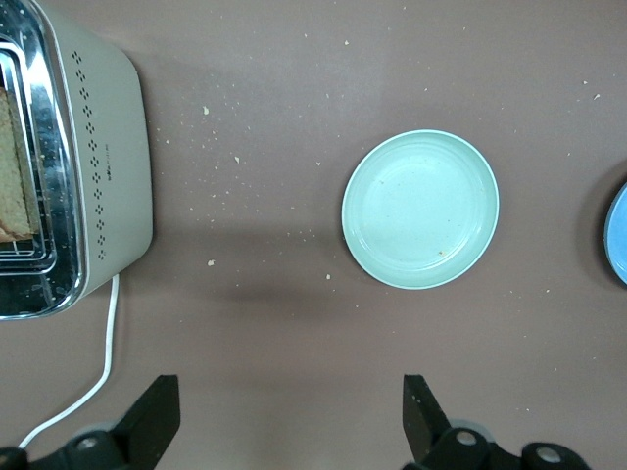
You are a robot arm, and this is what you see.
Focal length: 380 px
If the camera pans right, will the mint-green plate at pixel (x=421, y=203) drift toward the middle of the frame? Yes.
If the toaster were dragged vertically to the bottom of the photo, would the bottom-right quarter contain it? No.
